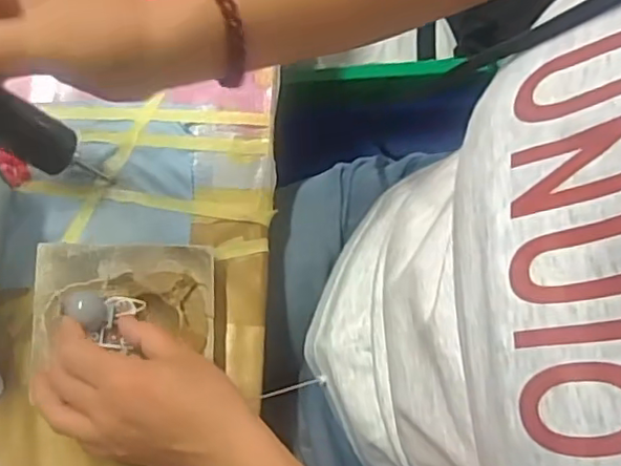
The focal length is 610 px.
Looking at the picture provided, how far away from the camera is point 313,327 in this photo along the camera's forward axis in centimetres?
43.3

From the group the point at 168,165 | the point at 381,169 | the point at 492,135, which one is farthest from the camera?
the point at 381,169

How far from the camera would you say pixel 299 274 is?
469 mm

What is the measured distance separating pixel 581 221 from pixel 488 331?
1.82 inches

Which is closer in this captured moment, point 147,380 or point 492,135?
point 492,135

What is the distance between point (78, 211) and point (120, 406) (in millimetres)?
165

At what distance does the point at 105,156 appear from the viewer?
1.373 ft

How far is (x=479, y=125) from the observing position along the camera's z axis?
0.262 m

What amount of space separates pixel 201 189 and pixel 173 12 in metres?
0.149

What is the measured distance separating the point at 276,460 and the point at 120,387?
0.087 metres

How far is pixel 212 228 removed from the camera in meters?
0.423

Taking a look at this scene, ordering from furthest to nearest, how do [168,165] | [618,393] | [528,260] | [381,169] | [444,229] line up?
[381,169], [168,165], [444,229], [528,260], [618,393]

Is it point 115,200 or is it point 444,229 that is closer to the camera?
point 444,229

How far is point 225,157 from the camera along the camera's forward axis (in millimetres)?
438

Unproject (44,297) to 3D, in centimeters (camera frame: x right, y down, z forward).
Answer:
(-16.9, 4.0, 36.3)

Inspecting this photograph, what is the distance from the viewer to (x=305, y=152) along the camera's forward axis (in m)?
0.862

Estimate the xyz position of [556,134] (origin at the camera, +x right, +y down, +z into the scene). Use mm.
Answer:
(75, -30, 230)

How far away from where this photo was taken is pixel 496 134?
9.82 inches

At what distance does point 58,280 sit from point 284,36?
0.196 m

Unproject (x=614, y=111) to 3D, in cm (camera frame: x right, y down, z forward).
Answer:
(8.5, -3.4, 21.5)

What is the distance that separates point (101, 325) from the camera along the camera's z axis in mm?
349

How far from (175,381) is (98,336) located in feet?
0.246

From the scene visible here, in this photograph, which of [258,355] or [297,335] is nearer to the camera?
[258,355]
